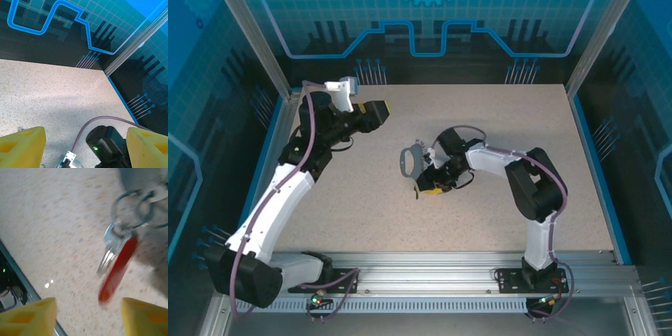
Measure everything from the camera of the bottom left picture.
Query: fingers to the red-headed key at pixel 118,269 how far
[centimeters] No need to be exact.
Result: It measures 3 cm.
